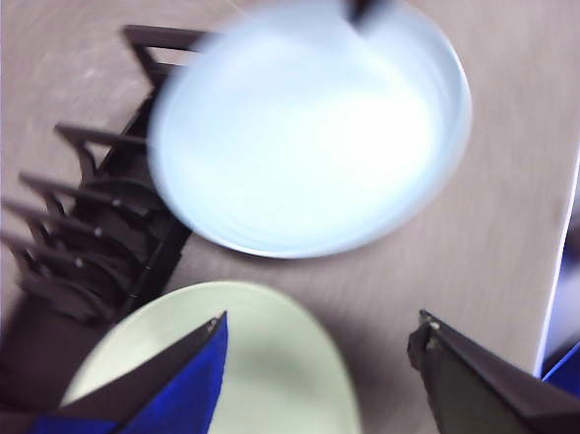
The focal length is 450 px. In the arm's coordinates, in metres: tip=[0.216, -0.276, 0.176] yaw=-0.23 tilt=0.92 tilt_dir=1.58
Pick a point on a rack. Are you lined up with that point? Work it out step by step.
Rack: pixel (88, 226)
Where the gripper would land if lowered vertically: (406, 413)
Error right in the image ≈ -0.190 m
Error up in the image ≈ 0.117 m
Image right, in the arm's axes = (cos(yaw), sin(yaw)) = (cos(-0.23), sin(-0.23)) = (0.974, -0.228)
Image up, in the arm's axes = (-sin(yaw), cos(yaw)) = (0.228, 0.974)
Move = error right × image right + error up × image up = -0.190 × (0.974, -0.228) + 0.117 × (0.228, 0.974) = (-0.158, 0.157) m
Target = tip + move = (0.216, -0.276) + (-0.158, 0.157) = (0.058, -0.119) m
Length of the move = √((-0.158)² + 0.157²) = 0.223 m
Lined up (within 0.02 m)? 0.223 ≥ 0.02, so no
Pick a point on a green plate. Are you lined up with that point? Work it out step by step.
Green plate: pixel (265, 394)
Where the gripper would land if lowered vertically: (406, 413)
Error right in the image ≈ -0.090 m
Error up in the image ≈ 0.016 m
Image right, in the arm's axes = (cos(yaw), sin(yaw)) = (cos(-0.23), sin(-0.23)) = (0.974, -0.228)
Image up, in the arm's axes = (-sin(yaw), cos(yaw)) = (0.228, 0.974)
Move = error right × image right + error up × image up = -0.090 × (0.974, -0.228) + 0.016 × (0.228, 0.974) = (-0.084, 0.036) m
Target = tip + move = (0.216, -0.276) + (-0.084, 0.036) = (0.132, -0.240) m
Length of the move = √((-0.084)² + 0.036²) = 0.091 m
Lined up (within 0.02 m)? 0.091 ≥ 0.02, so no
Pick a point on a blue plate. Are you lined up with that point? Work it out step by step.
Blue plate: pixel (310, 128)
Where the gripper would land if lowered vertically: (406, 413)
Error right in the image ≈ -0.045 m
Error up in the image ≈ 0.201 m
Image right, in the arm's axes = (cos(yaw), sin(yaw)) = (cos(-0.23), sin(-0.23)) = (0.974, -0.228)
Image up, in the arm's axes = (-sin(yaw), cos(yaw)) = (0.228, 0.974)
Move = error right × image right + error up × image up = -0.045 × (0.974, -0.228) + 0.201 × (0.228, 0.974) = (0.002, 0.206) m
Target = tip + move = (0.216, -0.276) + (0.002, 0.206) = (0.218, -0.070) m
Length of the move = √(0.002² + 0.206²) = 0.206 m
Lined up (within 0.02 m)? 0.206 ≥ 0.02, so no
